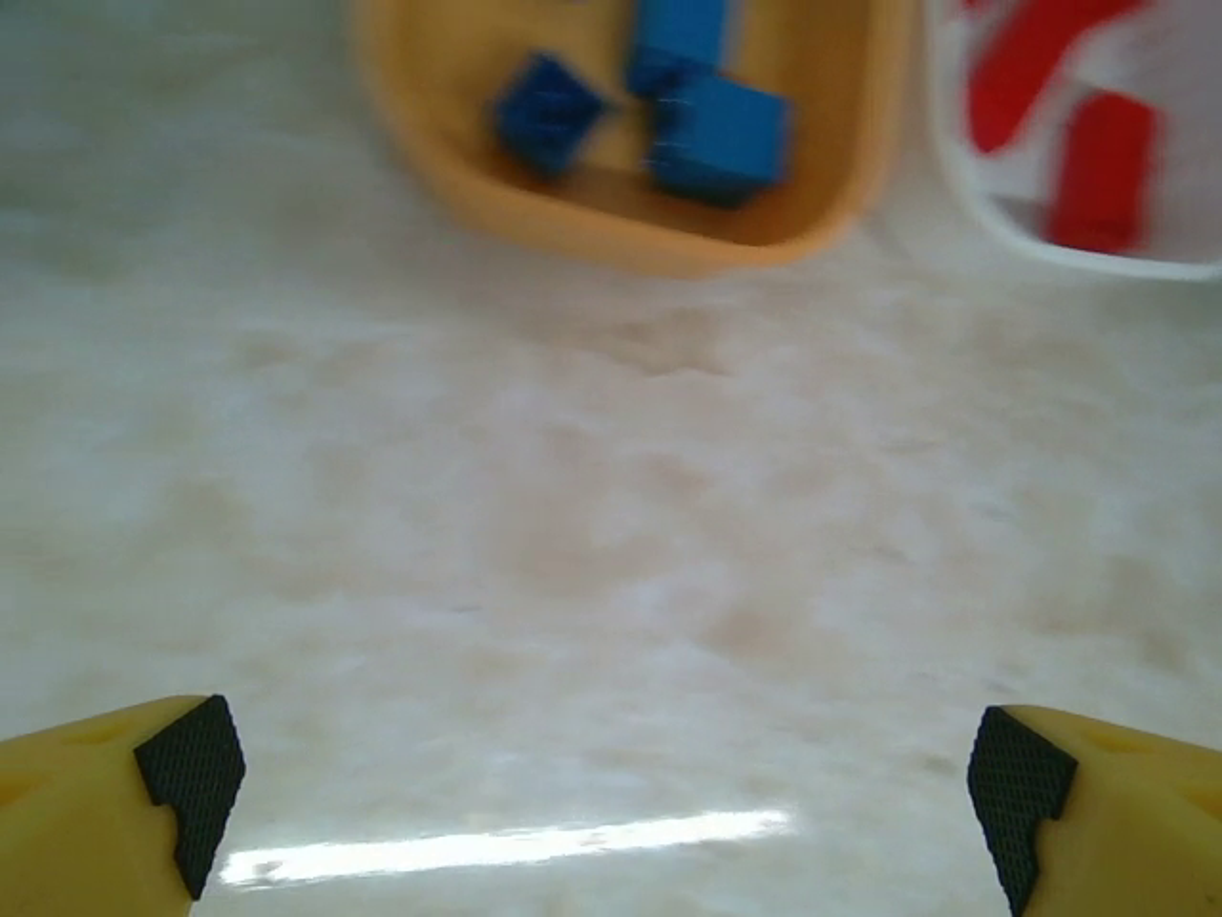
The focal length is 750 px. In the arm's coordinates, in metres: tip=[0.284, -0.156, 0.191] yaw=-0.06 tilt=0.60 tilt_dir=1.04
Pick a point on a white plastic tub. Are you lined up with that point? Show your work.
White plastic tub: at (1156, 56)
Where the gripper would land if it went straight down: (453, 594)
Offset right in the picture ≈ 0.304 m
Offset up in the picture ≈ 0.237 m
Picture right, in the arm's axes = (cos(yaw), sin(yaw)) = (cos(-0.06), sin(-0.06)) = (0.998, -0.060)
Picture up, in the arm's axes = (-sin(yaw), cos(yaw)) = (0.060, 0.998)
Move = offset right · picture right + offset up · picture up = 0.304 · (0.998, -0.060) + 0.237 · (0.060, 0.998) = (0.318, 0.218) m
Goal = tip + move = (0.284, -0.156) + (0.318, 0.218) = (0.602, 0.062) m
Distance to move = √(0.318² + 0.218²) = 0.386 m
Lined up (within 0.02 m)? 0.386 ≥ 0.02, so no
